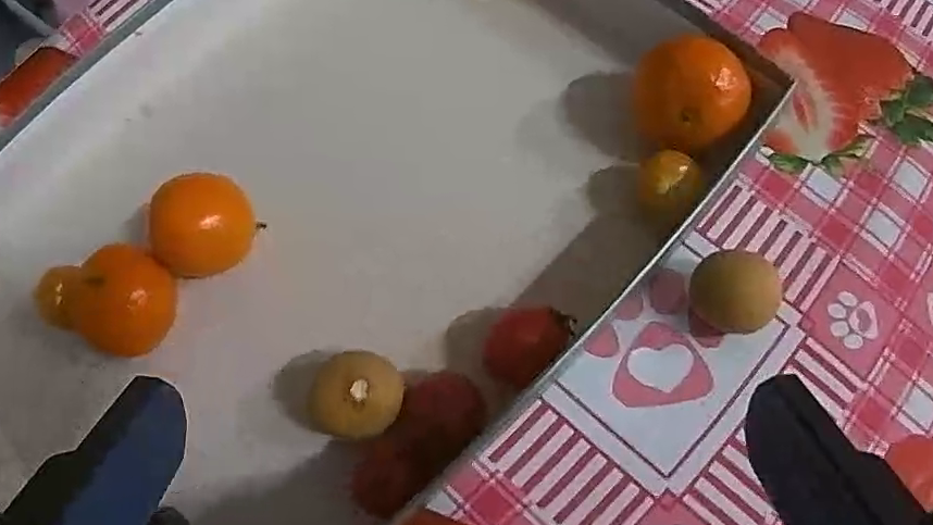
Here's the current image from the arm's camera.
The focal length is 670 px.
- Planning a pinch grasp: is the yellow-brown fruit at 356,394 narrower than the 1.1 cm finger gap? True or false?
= False.
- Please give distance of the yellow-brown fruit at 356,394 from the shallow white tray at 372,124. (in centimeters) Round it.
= 11
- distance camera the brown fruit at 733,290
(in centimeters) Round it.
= 18
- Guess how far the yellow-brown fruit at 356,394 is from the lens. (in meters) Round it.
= 0.17
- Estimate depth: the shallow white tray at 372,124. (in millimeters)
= 246
